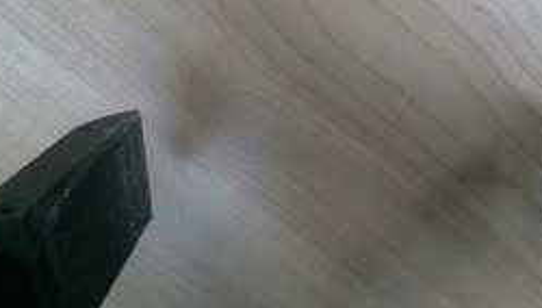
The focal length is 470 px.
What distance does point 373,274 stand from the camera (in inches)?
4.69

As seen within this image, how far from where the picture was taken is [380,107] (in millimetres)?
102

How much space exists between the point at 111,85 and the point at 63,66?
11mm

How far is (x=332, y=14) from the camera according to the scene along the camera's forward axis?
0.096m

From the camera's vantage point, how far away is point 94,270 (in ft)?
0.253

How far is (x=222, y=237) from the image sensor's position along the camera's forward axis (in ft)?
0.397

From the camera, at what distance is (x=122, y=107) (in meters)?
0.112

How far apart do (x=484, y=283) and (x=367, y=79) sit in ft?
0.200

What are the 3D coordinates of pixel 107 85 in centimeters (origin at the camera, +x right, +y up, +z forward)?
(-3.6, 1.6, 11.0)

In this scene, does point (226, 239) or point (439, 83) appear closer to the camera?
point (439, 83)

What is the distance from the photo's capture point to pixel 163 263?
12.6 centimetres

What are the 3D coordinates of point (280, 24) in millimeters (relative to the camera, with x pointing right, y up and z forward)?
(2, 27, 99)

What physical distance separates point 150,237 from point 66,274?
0.056 m

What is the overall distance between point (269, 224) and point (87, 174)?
0.175ft

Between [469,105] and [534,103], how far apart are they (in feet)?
0.047

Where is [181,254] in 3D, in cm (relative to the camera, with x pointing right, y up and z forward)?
(-2.2, -2.5, 12.5)

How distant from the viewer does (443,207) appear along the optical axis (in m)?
0.110

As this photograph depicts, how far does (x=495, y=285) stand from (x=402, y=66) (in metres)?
0.062

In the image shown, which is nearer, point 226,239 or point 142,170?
point 142,170

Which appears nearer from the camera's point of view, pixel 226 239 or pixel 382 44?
pixel 382 44

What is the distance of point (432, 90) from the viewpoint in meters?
0.099
